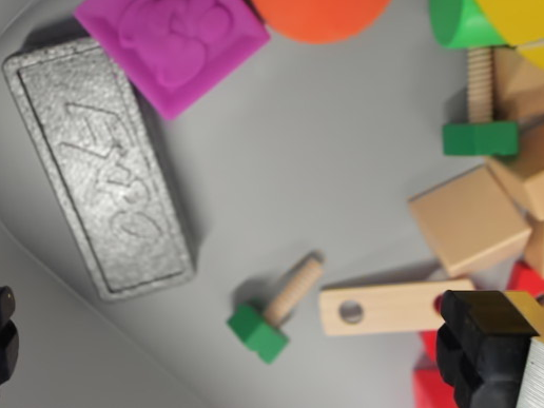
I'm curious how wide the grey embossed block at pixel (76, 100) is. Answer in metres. 0.05 metres.
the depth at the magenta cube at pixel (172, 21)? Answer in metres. 0.20 metres.
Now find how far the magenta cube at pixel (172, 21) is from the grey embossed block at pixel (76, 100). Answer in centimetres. 6 centimetres.
